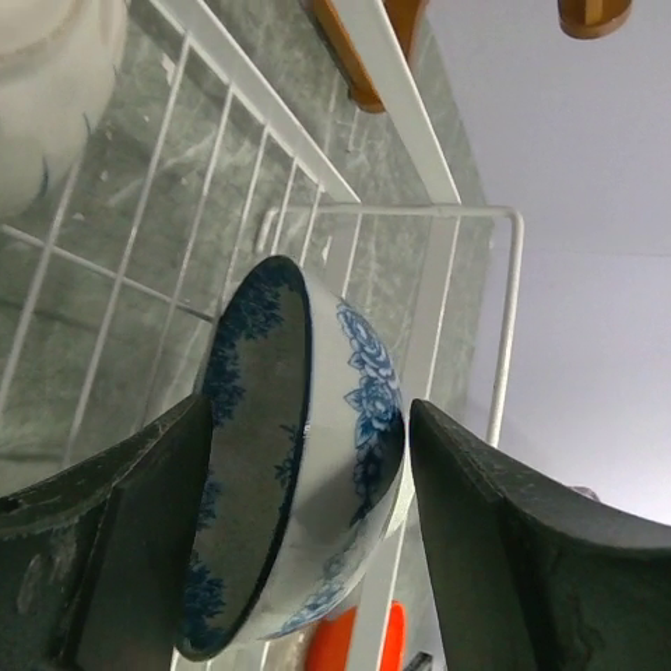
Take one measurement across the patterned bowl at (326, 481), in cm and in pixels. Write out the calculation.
Physical size ≈ 9.0 cm
Edges: (283, 633), (315, 280)
Size in pixels = sqrt((315 - 283)^2 + (633 - 280)^2) = 354 px
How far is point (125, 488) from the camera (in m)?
0.084
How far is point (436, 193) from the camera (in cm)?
26.0
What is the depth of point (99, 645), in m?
0.077
